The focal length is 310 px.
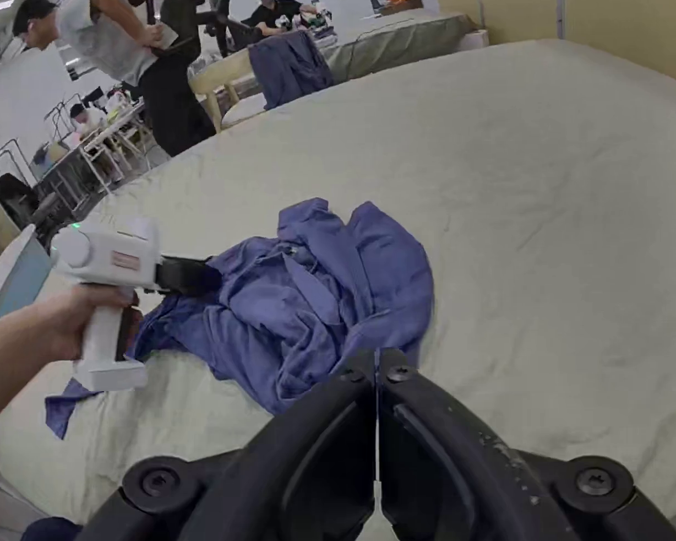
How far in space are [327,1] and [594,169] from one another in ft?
21.565

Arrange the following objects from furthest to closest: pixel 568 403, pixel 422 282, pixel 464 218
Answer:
pixel 464 218 → pixel 422 282 → pixel 568 403

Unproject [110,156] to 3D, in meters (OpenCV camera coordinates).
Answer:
(-2.910, -1.249, 3.096)

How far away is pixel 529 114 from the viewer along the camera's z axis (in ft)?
1.468

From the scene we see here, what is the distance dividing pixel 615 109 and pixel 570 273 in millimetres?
427

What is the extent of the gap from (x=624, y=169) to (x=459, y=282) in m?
0.305

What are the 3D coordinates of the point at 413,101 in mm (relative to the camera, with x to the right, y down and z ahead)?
(170, -390, 633)

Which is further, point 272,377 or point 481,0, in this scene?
point 481,0

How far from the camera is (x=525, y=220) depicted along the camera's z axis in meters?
0.316

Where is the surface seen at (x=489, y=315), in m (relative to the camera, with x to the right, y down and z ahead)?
(0.140, 0.047, 0.270)

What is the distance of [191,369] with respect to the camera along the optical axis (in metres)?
0.362

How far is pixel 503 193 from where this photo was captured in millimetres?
356

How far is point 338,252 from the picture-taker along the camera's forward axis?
359mm

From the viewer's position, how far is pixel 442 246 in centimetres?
34.2

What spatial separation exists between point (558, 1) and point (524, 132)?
1.355 meters

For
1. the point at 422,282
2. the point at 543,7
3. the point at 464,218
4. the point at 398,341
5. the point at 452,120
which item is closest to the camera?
the point at 398,341

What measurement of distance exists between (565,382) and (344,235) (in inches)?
11.28

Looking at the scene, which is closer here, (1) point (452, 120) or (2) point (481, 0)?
(1) point (452, 120)

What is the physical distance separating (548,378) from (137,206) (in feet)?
3.377

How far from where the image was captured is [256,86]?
68.16 inches

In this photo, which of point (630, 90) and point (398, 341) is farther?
point (630, 90)

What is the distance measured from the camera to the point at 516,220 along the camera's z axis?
32.2cm

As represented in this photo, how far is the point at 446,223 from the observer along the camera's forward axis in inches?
14.24
